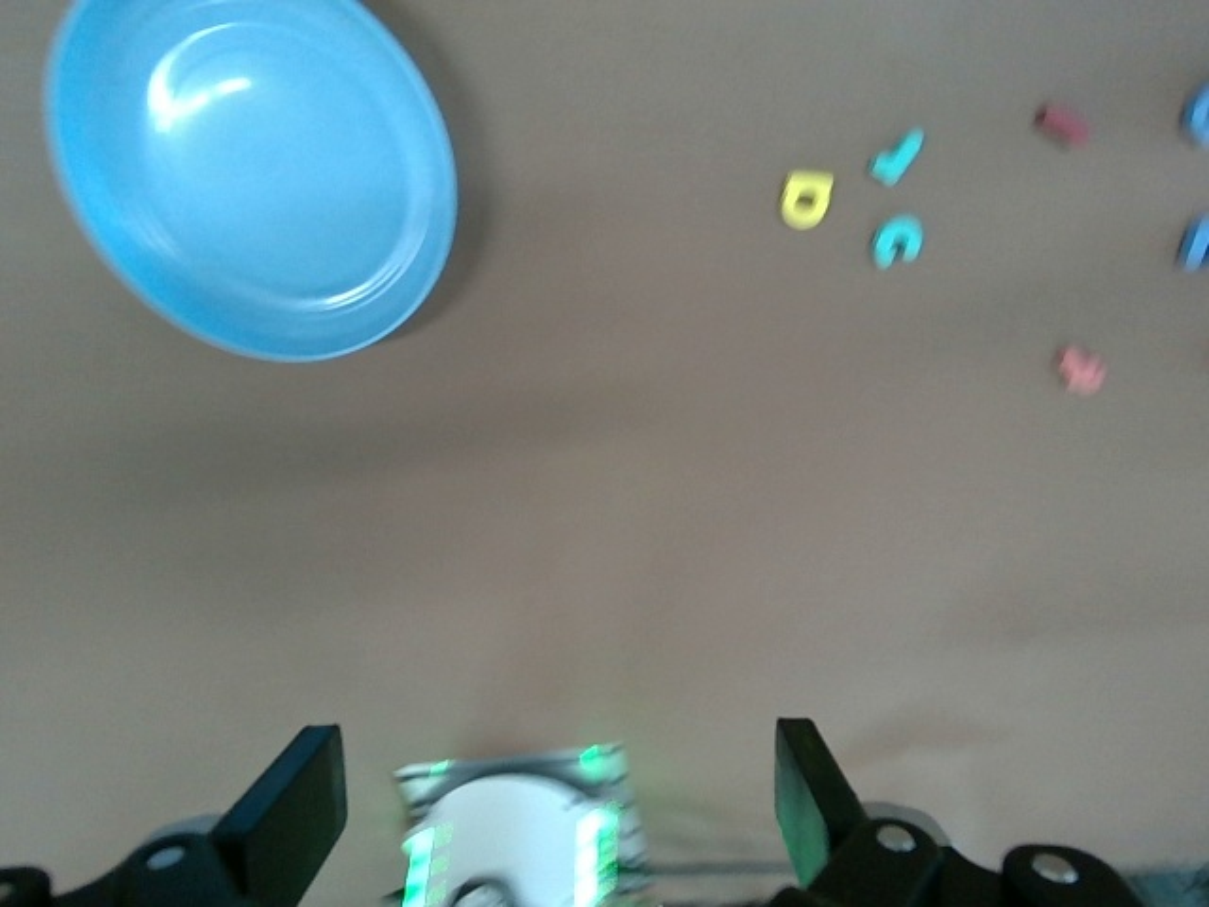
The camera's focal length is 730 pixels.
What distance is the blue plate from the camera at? approximately 38.7 cm
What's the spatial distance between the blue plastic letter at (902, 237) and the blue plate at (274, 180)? approximately 34.5 cm
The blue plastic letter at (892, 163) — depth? approximately 38.7 cm
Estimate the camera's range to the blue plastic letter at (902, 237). approximately 41.2 cm
